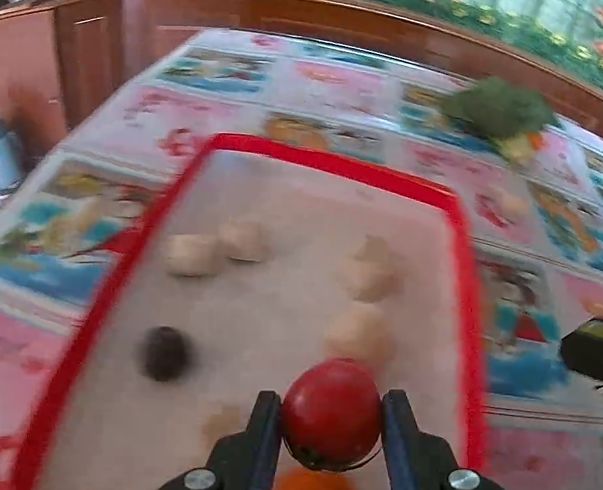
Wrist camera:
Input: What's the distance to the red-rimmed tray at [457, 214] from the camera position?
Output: 279 millimetres
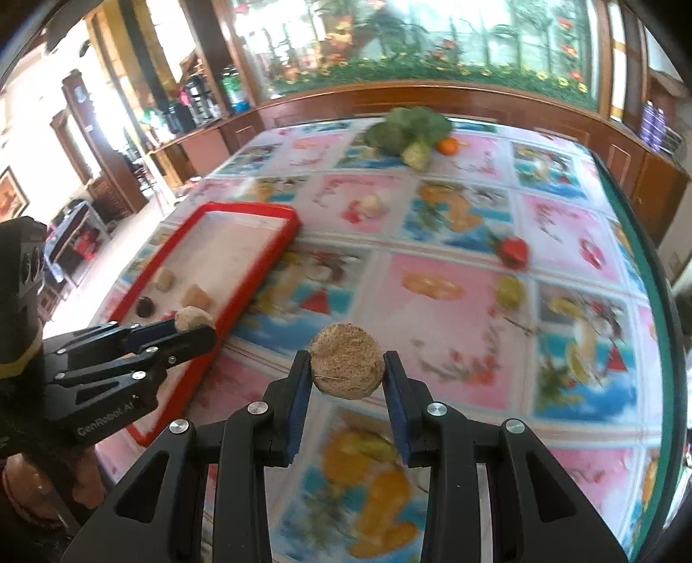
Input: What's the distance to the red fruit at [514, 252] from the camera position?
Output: 197 millimetres
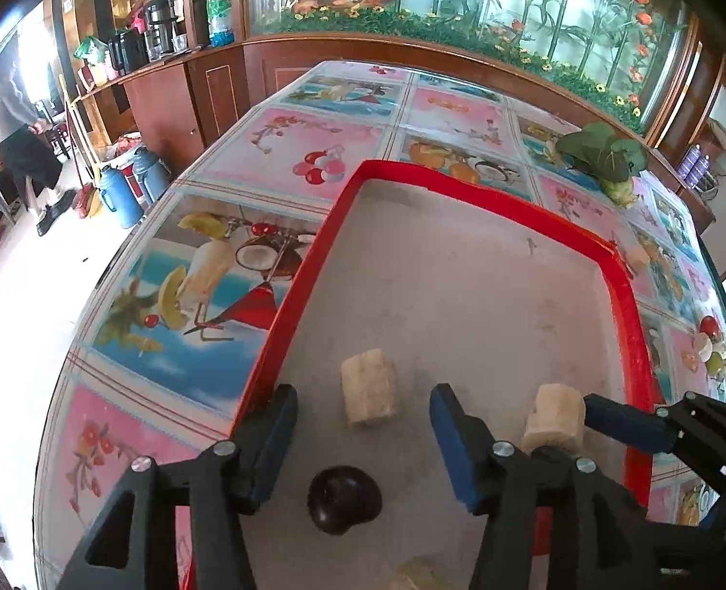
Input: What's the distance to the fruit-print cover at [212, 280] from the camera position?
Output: 150 millimetres
